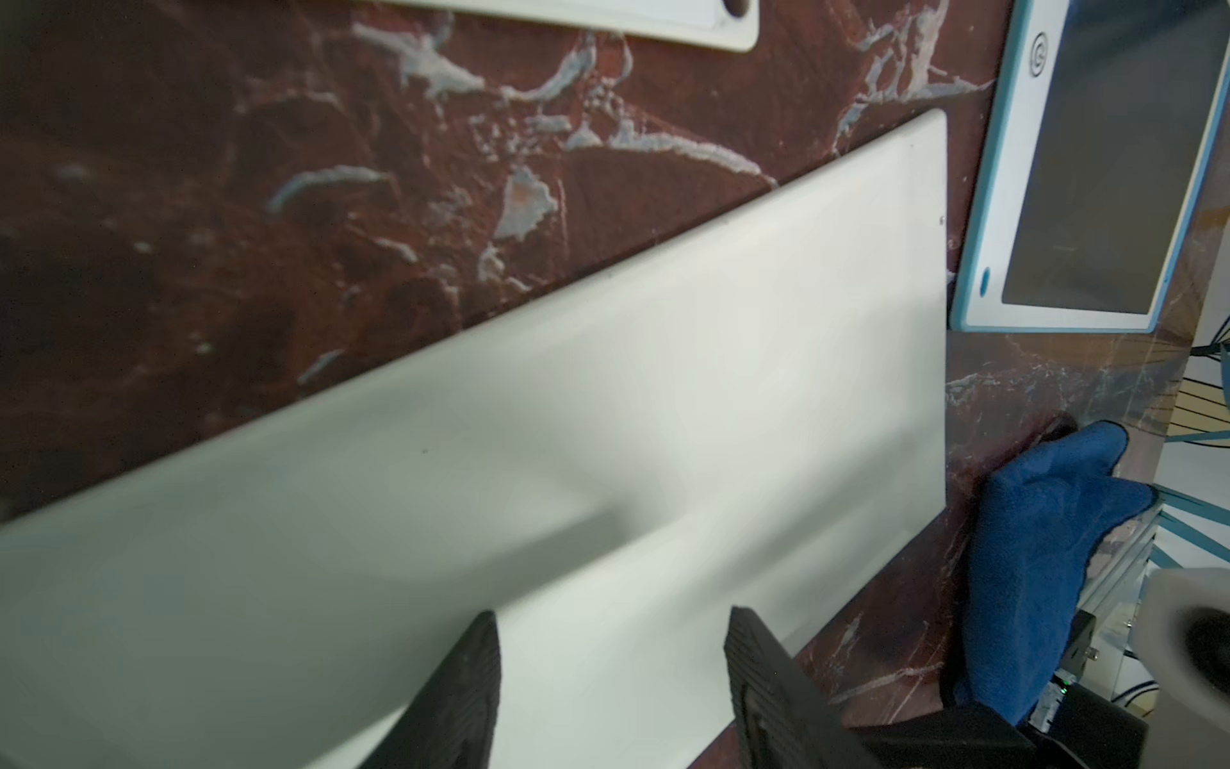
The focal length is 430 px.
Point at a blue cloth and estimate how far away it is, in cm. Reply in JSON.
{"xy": [1052, 505], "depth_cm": 22.2}
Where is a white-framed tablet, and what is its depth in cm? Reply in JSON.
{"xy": [1112, 73], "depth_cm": 19.0}
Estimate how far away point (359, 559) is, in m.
0.082
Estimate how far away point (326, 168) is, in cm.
6.9
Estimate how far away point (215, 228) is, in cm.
6.4
